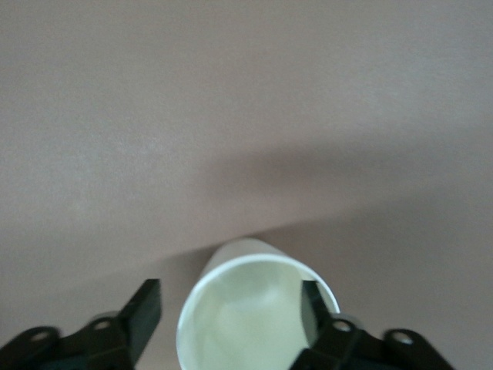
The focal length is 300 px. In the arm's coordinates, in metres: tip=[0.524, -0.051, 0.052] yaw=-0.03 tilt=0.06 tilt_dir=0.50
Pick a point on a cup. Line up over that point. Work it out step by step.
Cup: pixel (240, 323)
Spot straight below the gripper: (231, 271)
Gap right in the picture ≈ 0.006 m
Gap up in the picture ≈ -0.028 m
Picture right, in the arm's axes = (cos(yaw), sin(yaw)) = (cos(-0.03), sin(-0.03)) = (1.000, -0.030)
Picture up, in the arm's axes = (-sin(yaw), cos(yaw)) = (0.030, 1.000)
Move = gap right × picture right + gap up × picture up = 0.006 × (1.000, -0.030) + (-0.028) × (0.030, 1.000) = (0.005, -0.028) m
Goal = tip + move = (0.524, -0.051) + (0.005, -0.028) = (0.529, -0.079) m
Distance to move = √(0.005² + (-0.028)²) = 0.028 m
Lined up before moving (within 0.02 m)? 0.028 ≥ 0.02, so no
